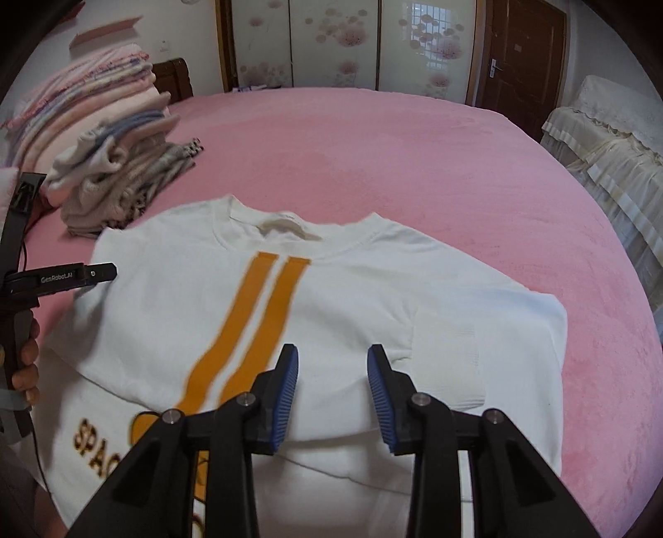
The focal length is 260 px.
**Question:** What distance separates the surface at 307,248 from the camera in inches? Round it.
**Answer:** 9

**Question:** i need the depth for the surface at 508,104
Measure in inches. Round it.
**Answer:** 61

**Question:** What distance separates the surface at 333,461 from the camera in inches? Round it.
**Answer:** 5

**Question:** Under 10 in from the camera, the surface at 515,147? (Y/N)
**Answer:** N

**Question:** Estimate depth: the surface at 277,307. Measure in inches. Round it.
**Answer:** 7

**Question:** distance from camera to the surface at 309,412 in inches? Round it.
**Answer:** 5

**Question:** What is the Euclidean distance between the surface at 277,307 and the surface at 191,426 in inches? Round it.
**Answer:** 5

